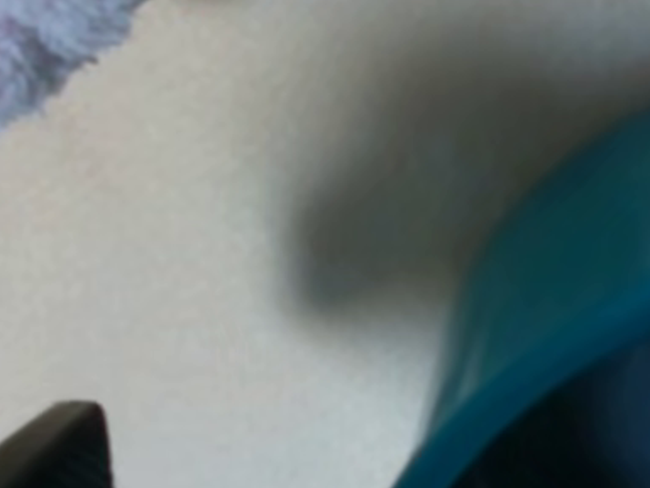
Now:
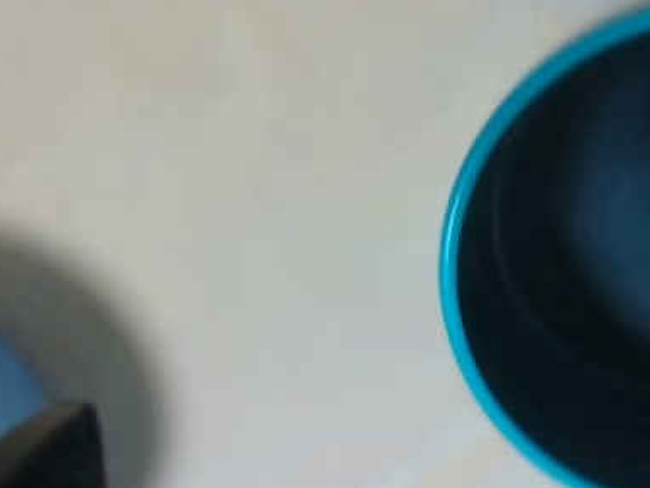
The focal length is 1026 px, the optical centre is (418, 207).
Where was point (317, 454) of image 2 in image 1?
out of view
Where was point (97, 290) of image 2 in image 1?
out of view
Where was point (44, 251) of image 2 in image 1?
out of view
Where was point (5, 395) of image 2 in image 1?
out of view
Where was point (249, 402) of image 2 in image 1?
out of view
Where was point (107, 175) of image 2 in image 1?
out of view
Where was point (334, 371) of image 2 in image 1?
out of view
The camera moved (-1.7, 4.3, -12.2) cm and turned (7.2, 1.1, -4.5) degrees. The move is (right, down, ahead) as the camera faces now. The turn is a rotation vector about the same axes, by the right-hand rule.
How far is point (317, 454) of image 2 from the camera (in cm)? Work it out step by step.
In image 1: out of view, so can't triangulate
Depth ≈ 29.1 cm
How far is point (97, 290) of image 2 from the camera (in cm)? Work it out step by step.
In image 1: out of view, so can't triangulate
Depth ≈ 29.2 cm
